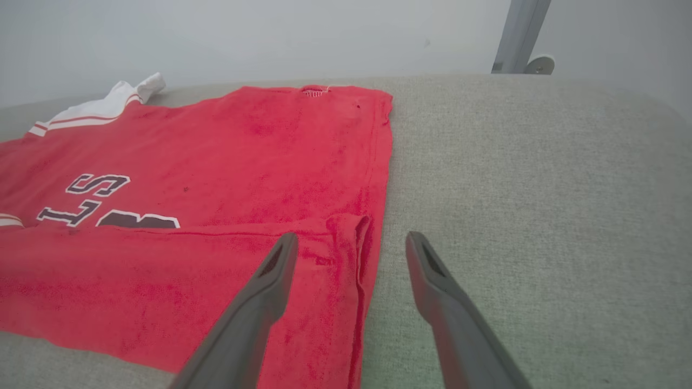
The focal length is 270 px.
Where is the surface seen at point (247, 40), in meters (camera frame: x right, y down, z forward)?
(-0.170, -0.265, 0.457)

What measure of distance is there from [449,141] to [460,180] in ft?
0.15

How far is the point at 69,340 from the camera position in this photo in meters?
0.17

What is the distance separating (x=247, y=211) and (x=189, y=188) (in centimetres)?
6.5

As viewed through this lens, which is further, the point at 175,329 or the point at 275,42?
the point at 275,42

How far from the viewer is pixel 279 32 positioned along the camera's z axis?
44.3 centimetres

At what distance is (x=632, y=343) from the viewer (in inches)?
5.30

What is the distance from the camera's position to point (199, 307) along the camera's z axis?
0.17 meters

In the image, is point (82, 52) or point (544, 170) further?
point (82, 52)

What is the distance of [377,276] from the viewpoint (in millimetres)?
175

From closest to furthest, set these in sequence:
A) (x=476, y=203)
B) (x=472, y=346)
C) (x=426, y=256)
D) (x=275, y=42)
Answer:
(x=472, y=346), (x=426, y=256), (x=476, y=203), (x=275, y=42)

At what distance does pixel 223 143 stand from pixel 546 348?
0.29 m

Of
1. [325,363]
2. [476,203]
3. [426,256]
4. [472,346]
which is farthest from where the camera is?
[476,203]

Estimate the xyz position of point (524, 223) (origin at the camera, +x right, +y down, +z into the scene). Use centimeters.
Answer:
(12.4, 2.1, 18.3)

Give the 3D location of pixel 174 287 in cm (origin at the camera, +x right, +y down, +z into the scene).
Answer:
(-11.5, 6.3, 17.6)

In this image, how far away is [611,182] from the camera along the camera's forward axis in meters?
0.19

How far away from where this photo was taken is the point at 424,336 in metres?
0.15

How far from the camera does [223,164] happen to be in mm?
240

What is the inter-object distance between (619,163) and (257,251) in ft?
0.91

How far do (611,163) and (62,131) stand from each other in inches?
22.92

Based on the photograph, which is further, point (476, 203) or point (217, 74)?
point (217, 74)

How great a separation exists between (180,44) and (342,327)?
557 millimetres

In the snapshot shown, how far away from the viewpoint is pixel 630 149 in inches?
8.01
